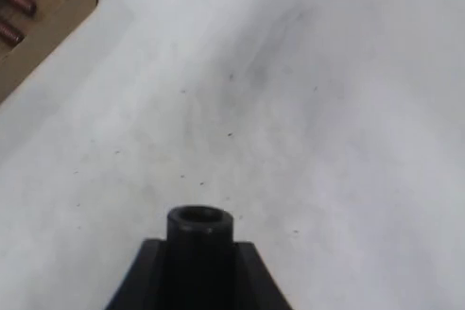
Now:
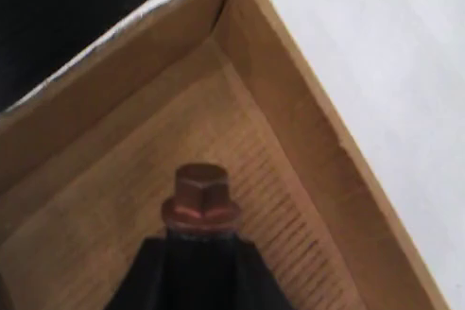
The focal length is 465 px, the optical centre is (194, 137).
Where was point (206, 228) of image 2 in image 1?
moved
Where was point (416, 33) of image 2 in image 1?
out of view
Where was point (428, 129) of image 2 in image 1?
out of view
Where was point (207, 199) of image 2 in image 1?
moved
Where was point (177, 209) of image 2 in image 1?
moved
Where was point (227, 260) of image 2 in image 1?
on the gripper
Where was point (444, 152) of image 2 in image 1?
out of view
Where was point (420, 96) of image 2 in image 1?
out of view
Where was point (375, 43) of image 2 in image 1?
out of view
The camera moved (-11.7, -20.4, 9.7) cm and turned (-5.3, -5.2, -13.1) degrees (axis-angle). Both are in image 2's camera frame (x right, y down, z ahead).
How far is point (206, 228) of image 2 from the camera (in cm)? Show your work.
In image 1: it moved, so can't triangulate
Depth by eye ≈ 9.6 cm
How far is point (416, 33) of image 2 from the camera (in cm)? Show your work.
In image 1: out of view, so can't triangulate
Depth by eye ≈ 24.8 cm
